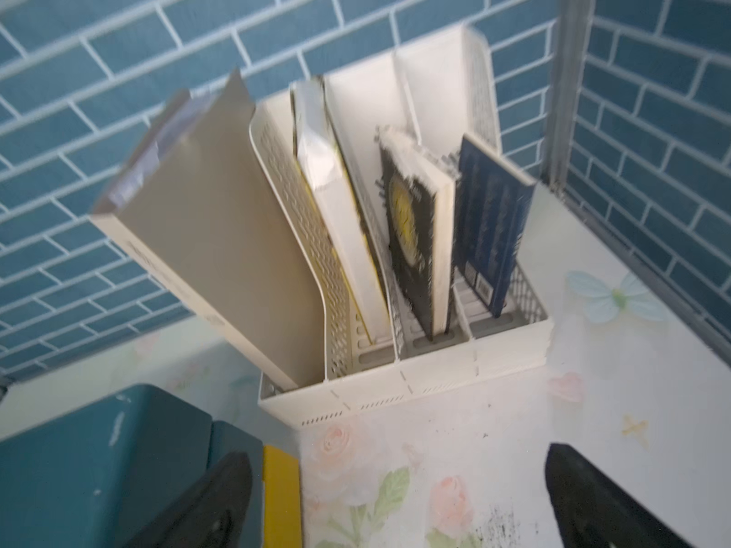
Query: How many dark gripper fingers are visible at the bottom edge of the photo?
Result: There are two dark gripper fingers visible.
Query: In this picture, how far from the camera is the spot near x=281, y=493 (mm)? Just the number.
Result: 330
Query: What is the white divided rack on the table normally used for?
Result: Holding books and files upright
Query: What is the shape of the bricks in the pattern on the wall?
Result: Rectangular
